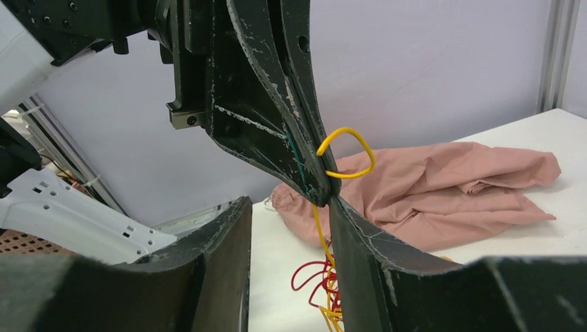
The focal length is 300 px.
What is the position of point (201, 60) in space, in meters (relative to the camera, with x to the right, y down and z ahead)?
(-0.051, -0.059, 0.166)

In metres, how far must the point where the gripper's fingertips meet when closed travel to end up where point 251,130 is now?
0.048

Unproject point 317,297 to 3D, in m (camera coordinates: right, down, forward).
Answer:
(0.038, 0.197, 0.450)

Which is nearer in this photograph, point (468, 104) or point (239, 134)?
point (239, 134)

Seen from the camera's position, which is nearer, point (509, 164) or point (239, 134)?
point (239, 134)

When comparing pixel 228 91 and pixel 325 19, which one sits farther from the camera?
pixel 325 19

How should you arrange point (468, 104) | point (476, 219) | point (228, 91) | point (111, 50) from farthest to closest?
point (468, 104), point (111, 50), point (476, 219), point (228, 91)

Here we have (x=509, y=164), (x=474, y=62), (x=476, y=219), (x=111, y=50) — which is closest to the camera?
(x=476, y=219)

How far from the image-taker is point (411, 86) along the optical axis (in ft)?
2.074

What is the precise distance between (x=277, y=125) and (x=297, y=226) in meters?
0.390

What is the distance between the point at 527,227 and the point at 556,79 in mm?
396

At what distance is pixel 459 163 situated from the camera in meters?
0.517

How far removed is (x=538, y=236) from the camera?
418 millimetres

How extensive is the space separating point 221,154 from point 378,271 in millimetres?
639

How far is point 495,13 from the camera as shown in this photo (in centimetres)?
57.1

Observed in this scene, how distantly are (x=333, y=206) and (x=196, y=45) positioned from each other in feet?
0.340

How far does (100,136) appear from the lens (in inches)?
24.67

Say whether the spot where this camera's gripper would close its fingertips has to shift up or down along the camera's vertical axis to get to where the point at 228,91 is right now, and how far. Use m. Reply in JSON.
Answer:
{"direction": "up", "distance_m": 0.058}

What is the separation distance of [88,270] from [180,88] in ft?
0.488

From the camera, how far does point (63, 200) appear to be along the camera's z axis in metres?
0.338

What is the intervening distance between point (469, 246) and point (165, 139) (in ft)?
1.973

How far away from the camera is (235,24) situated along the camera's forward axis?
0.133 metres

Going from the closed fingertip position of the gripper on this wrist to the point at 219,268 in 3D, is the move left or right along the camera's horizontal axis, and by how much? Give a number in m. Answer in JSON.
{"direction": "left", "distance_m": 0.018}

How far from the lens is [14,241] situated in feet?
2.147

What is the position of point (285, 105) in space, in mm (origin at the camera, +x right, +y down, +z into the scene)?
(-3, -29, 140)

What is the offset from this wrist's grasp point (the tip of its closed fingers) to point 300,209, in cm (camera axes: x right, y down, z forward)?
(1.7, 6.3, 41.4)

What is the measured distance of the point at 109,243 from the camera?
347mm
